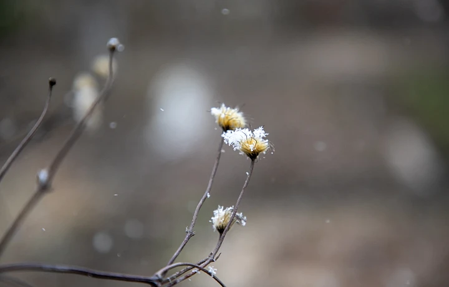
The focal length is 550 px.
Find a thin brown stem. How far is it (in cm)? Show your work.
Location: (198, 208)
Edges: (164, 275), (222, 138)
Size in pixels = √((222 − 164)² + (275 − 138)²) = 149 px
Actual size ≈ 4.6 cm
Depth = focal length × actual size / size in pixels = 550 × 4.6 / 149 = 17.0 cm
